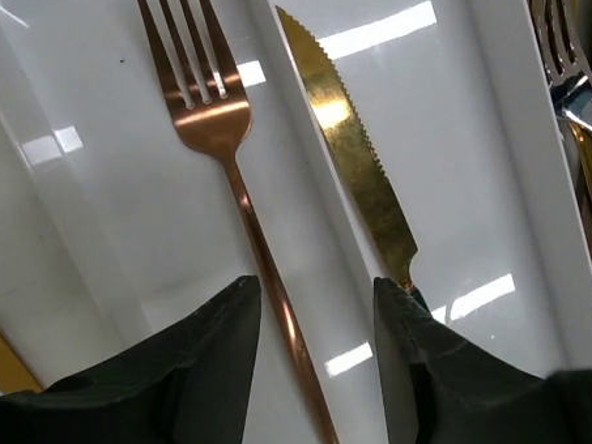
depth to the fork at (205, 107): 17.9 centimetres
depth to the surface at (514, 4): 16.9 centimetres
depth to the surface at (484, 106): 19.8 centimetres
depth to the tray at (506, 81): 19.1 centimetres
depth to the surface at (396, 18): 18.7 centimetres
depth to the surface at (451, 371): 7.7 centimetres
